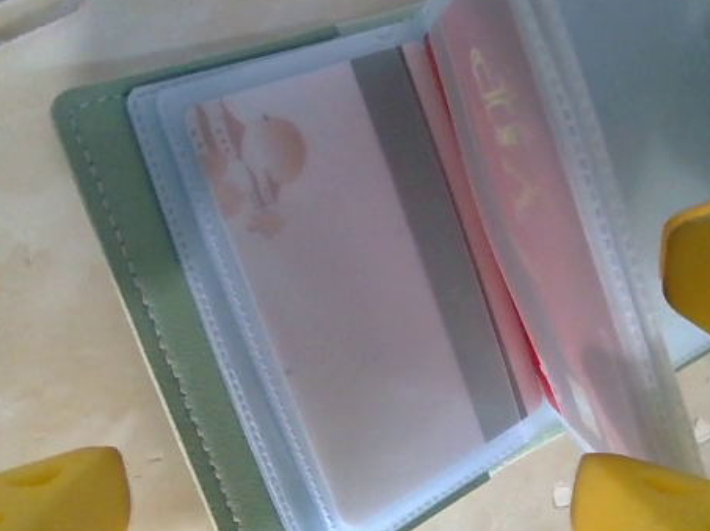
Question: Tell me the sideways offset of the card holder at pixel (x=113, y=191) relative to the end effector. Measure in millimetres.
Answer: left 41 millimetres

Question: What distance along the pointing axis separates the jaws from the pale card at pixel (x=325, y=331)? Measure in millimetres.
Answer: approx. 30 millimetres

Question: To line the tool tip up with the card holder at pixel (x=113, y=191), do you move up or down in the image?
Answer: up

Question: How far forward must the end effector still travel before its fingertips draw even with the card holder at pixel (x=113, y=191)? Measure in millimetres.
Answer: approx. 31 millimetres

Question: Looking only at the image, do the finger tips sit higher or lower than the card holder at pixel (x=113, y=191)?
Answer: lower

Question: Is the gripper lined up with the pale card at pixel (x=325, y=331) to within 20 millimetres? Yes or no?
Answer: yes

